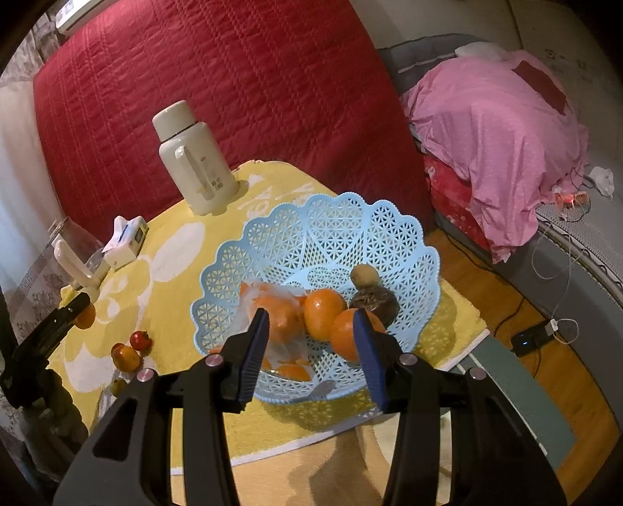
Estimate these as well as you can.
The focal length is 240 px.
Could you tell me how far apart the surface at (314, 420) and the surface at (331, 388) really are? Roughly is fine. 4 centimeters.
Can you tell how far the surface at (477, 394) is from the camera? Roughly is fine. 5 centimeters.
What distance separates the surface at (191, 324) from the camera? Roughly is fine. 26 centimeters.
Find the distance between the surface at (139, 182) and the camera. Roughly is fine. 82 centimeters.
